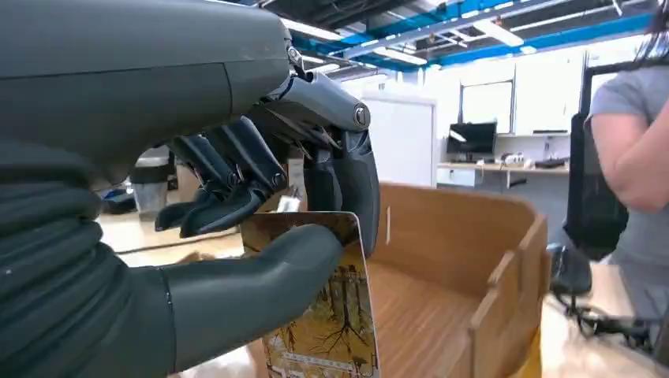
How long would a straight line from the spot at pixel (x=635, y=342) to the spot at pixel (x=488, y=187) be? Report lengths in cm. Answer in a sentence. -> The spot at pixel (x=635, y=342) and the spot at pixel (x=488, y=187) sit about 267.0 cm from each other.
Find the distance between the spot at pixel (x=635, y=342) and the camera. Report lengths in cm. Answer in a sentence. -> The estimated depth of the spot at pixel (x=635, y=342) from the camera is 28.9 cm.
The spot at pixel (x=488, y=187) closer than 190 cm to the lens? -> no
